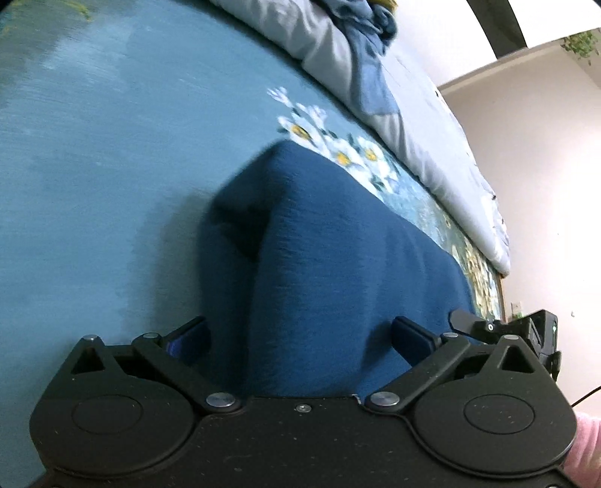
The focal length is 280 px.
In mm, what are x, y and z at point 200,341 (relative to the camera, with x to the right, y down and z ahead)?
(-46, 41, 115)

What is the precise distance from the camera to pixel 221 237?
0.557 feet

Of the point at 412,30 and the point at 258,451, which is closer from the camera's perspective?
the point at 258,451

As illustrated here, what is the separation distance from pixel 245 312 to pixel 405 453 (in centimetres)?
13.5

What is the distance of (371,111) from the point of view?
0.349 meters

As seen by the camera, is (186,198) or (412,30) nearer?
(186,198)

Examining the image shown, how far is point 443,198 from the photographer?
1.754 ft

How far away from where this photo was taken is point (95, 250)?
113 millimetres

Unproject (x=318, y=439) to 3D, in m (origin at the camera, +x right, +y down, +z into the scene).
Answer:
(0.003, 0.040, 0.048)

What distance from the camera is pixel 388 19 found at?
0.884ft

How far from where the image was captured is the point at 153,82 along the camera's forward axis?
0.158 meters

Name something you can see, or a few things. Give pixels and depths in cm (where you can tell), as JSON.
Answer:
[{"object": "folded dark blue fleece garment", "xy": [331, 270]}, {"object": "teal floral carpet", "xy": [94, 149], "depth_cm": 12.1}]

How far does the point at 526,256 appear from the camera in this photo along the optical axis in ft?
5.679

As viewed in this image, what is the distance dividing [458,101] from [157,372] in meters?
3.624

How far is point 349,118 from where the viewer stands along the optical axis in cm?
35.9

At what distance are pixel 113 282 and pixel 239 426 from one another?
10.6cm

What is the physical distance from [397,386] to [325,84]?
362 mm

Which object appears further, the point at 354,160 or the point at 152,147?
the point at 354,160
